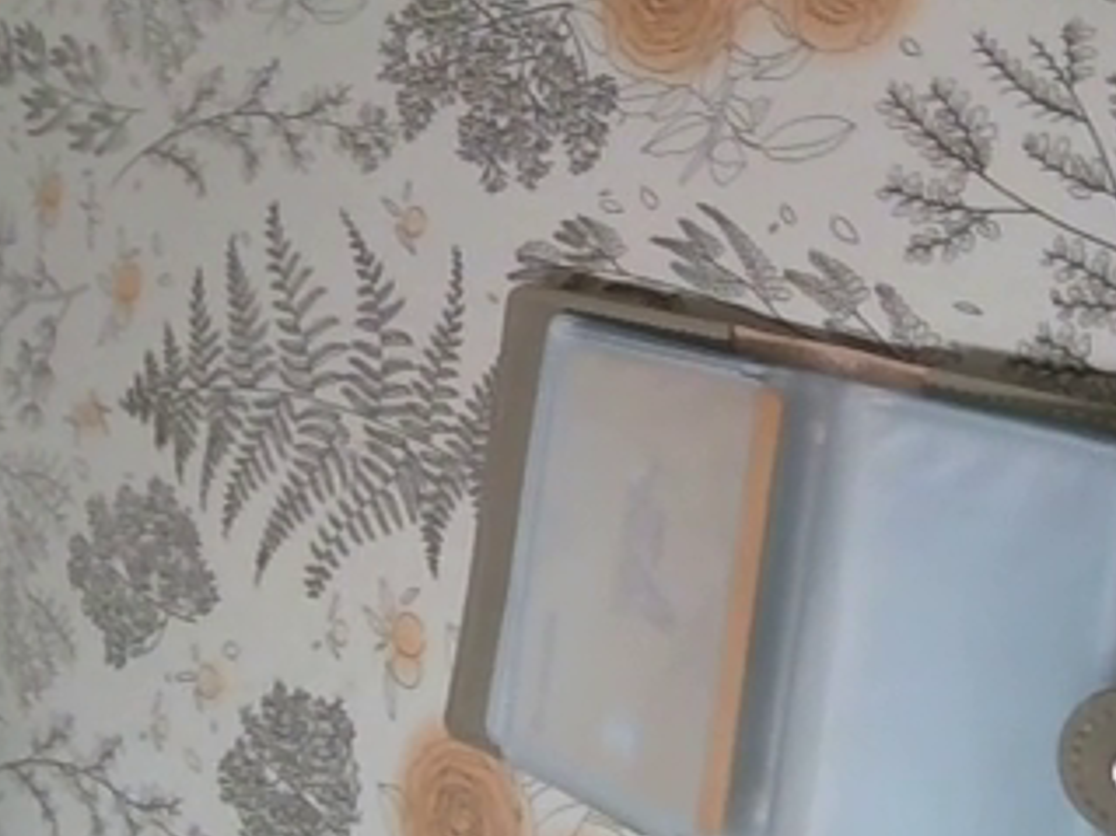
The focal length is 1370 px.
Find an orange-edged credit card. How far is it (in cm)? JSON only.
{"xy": [634, 575], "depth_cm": 27.4}
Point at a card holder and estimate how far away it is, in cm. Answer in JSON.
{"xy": [949, 606], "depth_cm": 22.8}
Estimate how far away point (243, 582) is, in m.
0.369
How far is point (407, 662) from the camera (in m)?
0.326
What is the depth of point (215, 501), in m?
0.381
